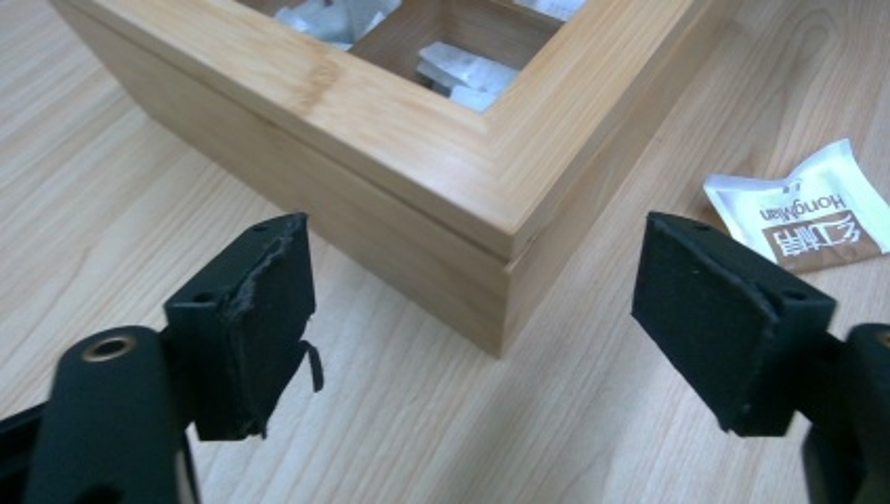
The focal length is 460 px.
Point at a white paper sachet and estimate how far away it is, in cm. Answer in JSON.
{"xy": [811, 217], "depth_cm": 17.9}
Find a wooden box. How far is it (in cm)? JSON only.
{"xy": [456, 194], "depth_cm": 10.0}
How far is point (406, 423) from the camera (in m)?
0.160
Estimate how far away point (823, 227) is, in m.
0.177
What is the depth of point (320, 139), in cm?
11.7
